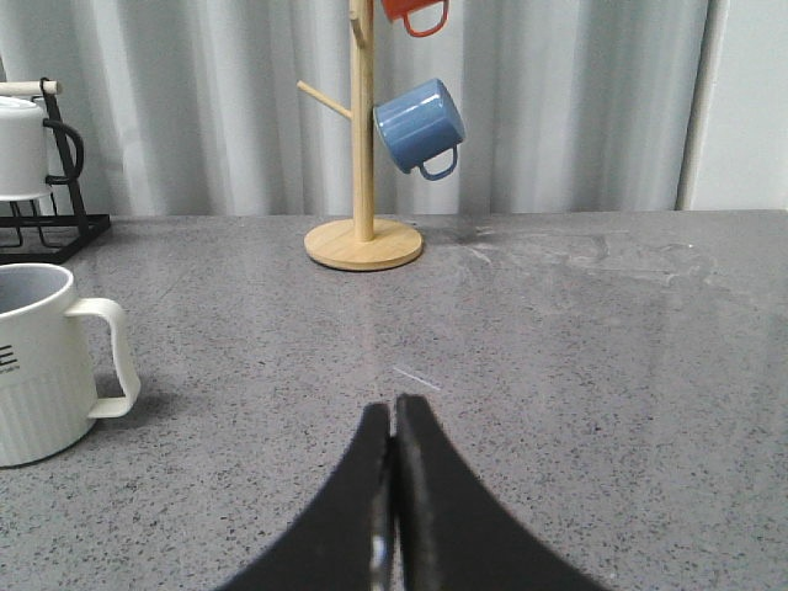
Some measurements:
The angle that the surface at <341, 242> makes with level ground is 2°.
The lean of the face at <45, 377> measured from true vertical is 3°.
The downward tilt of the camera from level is 25°.
